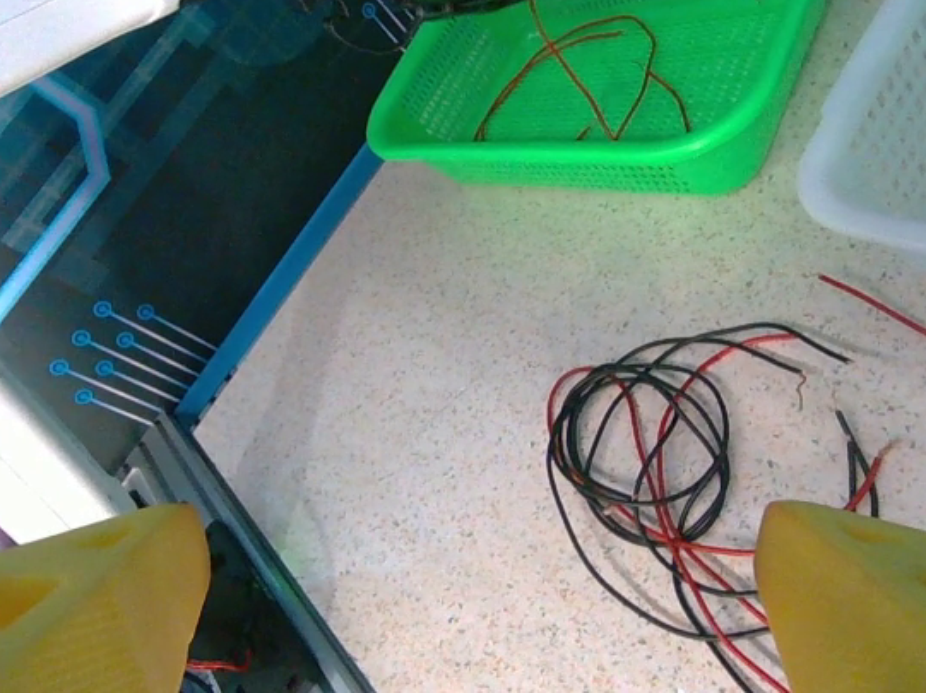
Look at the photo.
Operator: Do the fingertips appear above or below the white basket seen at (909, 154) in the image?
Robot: below
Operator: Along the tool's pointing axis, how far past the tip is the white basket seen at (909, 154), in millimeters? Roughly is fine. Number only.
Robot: 282
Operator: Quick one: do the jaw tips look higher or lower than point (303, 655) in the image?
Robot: higher
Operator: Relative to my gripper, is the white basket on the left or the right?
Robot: right
